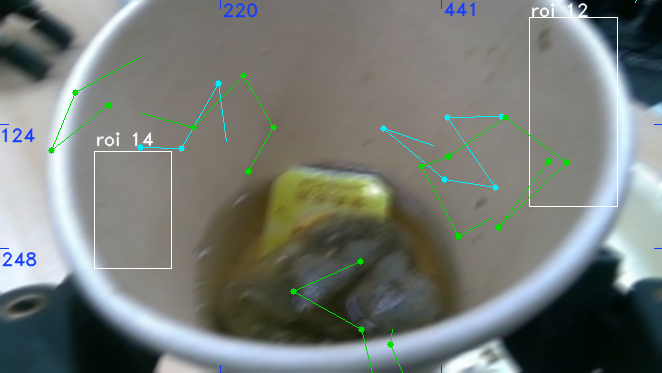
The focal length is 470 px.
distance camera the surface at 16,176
around 35.0 cm
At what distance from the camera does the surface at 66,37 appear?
around 46.9 cm
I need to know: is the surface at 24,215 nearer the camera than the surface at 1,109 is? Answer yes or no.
yes
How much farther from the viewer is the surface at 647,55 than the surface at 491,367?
around 161.0 cm
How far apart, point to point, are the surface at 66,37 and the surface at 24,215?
around 23.7 cm
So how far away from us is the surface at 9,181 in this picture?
around 34.6 cm
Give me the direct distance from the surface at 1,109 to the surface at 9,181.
around 10.2 cm
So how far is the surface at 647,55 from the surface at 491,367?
around 203.8 cm
